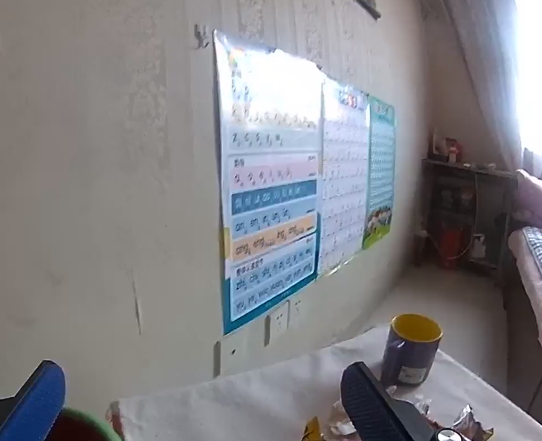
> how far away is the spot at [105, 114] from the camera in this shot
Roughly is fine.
It's 16 inches away.
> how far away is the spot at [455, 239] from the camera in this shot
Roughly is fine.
It's 84 inches away.
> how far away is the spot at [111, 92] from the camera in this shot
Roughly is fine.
It's 16 inches away.
